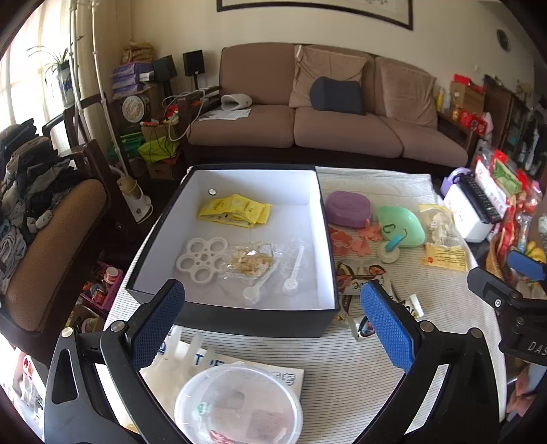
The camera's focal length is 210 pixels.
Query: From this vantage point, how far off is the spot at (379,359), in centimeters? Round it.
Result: The camera is 25 cm from the spot at (379,359).
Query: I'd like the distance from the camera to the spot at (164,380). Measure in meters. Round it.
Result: Maybe 0.20 m.
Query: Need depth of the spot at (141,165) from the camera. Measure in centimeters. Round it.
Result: About 131 cm.
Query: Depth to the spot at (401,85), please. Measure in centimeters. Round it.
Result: Close to 113 cm.
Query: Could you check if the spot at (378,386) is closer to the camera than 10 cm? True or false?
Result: False.
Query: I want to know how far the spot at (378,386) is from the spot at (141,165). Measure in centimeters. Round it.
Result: About 170 cm apart.
